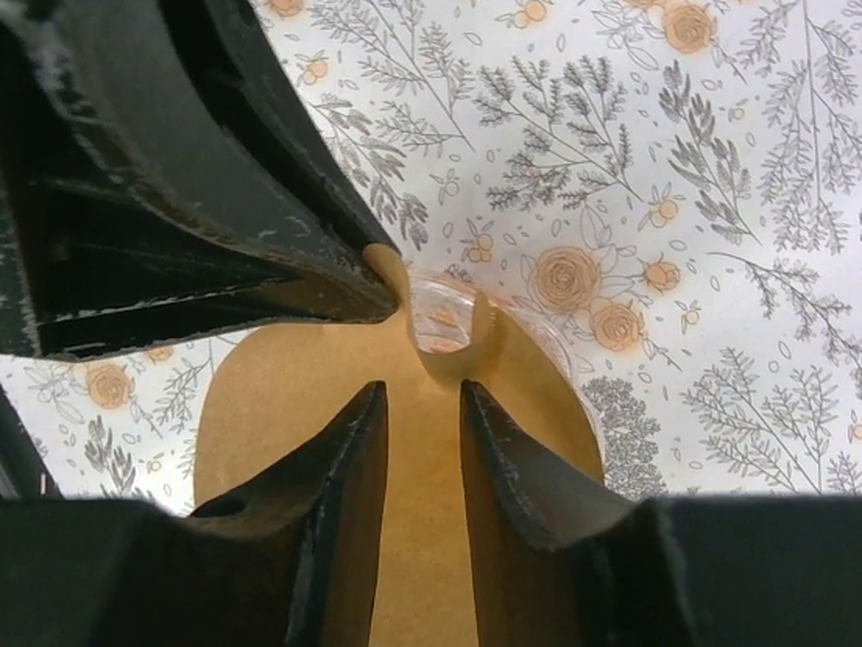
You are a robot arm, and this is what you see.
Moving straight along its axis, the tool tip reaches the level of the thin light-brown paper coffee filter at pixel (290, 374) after 1.4cm.
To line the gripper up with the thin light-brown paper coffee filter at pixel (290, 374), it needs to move 3.5cm to the left.
